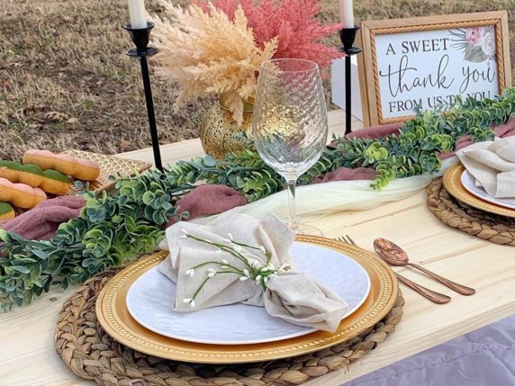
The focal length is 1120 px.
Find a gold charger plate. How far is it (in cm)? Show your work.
Position in the image: (247, 352)
Edge pixels: (103, 327), (393, 303)
Size in the image = √((393 - 103)² + (327 - 303)²) = 291 px
True size ≈ 31.8 cm
Distance = focal length · true size / size in the image = 1120 · 31.8 / 291 = 122.4 cm
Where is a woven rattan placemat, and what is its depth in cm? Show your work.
Position in the image: (189, 376)
Edge pixels: (57, 349), (381, 341)
Size in the image = √((381 - 57)² + (349 - 341)²) = 324 px
True size ≈ 34.6 cm
Distance = focal length · true size / size in the image = 1120 · 34.6 / 324 = 119.6 cm
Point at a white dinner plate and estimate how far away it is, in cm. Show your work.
Position in the image: (245, 316)
Edge pixels: (135, 319), (367, 280)
Size in the image = √((367 - 135)² + (319 - 280)²) = 235 px
True size ≈ 26.4 cm
Distance = focal length · true size / size in the image = 1120 · 26.4 / 235 = 125.8 cm
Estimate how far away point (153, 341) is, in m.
1.20
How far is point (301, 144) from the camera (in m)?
1.41
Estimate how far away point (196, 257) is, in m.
1.28
